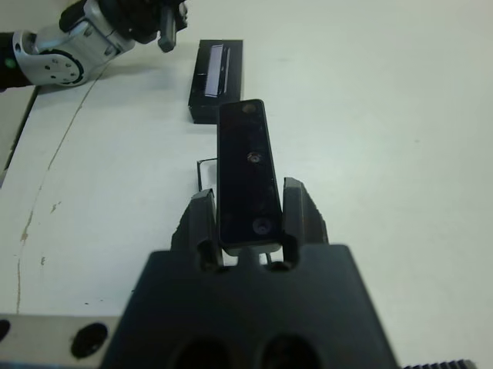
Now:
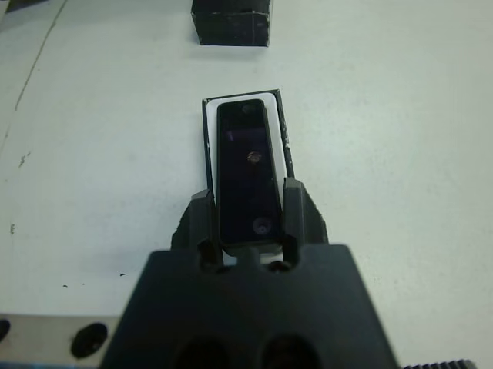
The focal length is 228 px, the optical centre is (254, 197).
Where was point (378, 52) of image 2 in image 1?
[316, 127]
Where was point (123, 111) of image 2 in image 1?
[136, 170]
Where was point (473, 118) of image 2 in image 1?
[384, 167]
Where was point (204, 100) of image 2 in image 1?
[198, 161]
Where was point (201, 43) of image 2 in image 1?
[194, 123]
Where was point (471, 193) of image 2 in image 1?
[386, 218]
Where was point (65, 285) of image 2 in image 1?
[86, 303]
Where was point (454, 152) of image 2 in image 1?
[372, 191]
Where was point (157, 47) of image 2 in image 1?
[162, 125]
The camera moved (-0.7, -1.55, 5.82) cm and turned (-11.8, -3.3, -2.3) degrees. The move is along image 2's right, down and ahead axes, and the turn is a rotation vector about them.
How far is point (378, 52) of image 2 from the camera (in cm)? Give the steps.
Match in image 1: (316, 127)
Lens distortion: small
With the camera's turn undone = (316, 127) rotated by (11.8, 3.3, 2.3) degrees = (341, 73)
Disparity in x = 341 - 378 = -37 px
Pixels from centre = 341 - 254 = 87 px
Depth = (focal length * move right - pixels from centre * move ahead) / disparity = (228 * (-0.7) - 87 * 5.82) / (-37) = (-159.6 - 506.34) / (-37) = -665.94 / (-37) = 18.0 cm
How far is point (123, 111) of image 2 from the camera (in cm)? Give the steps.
Match in image 1: (136, 170)
Lens distortion: small
With the camera's turn undone = (136, 170) rotated by (11.8, 3.3, 2.3) degrees = (149, 117)
Disparity in x = 149 - 123 = 26 px
Pixels from centre = 149 - 254 = -105 px
Depth = (focal length * move right - pixels from centre * move ahead) / disparity = (228 * (-0.7) - (-105) * 5.82) / 26 = (-159.6 - (-611.1)) / 26 = 451.5 / 26 = 17.4 cm
